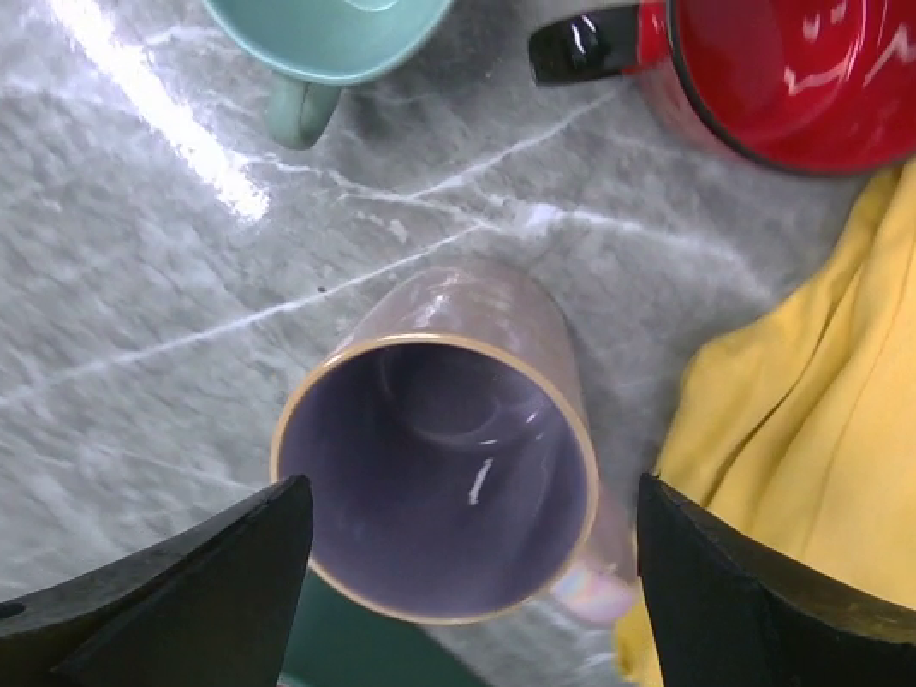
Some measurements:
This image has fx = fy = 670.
[request] Sharing only one half of the picture, right or left, which half would mostly show the yellow cloth at pixel (851, 429)?
Options: right | left
[reply] right
[request] If this photo were cut into a left photo and a right photo, which one, left or right, would the yellow cloth at pixel (851, 429) mostly fit into?
Options: right | left
[reply] right
